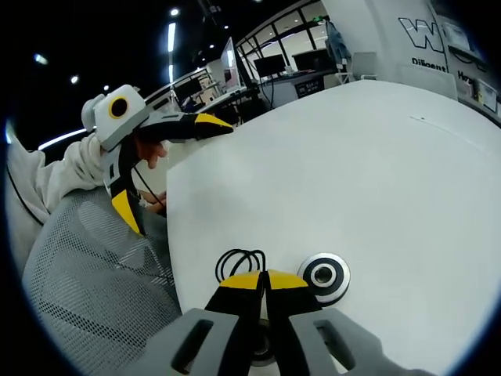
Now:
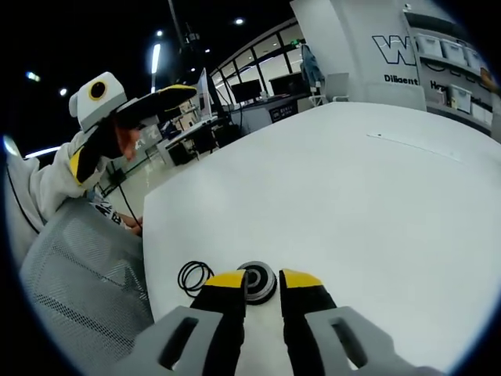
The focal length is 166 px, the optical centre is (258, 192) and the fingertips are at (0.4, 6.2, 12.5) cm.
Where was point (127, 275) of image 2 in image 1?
[147, 256]
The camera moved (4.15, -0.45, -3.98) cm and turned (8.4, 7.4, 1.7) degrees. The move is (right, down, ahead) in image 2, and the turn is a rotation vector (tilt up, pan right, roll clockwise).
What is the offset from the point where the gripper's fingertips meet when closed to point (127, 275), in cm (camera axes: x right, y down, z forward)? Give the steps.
Same point in image 1: (147, 256)
Lens distortion: too large to triangulate
Depth by eye ≈ 18.0 cm
Right of the camera ≈ -21.2 cm
Down from the camera ≈ 13.4 cm
From the fingertips = (right, down, depth) − fingertips = (-21.2, 13.4, 18.0) − (0.4, 6.2, 12.5) = (-21.6, 7.2, 5.5) cm
Between the fingers? no
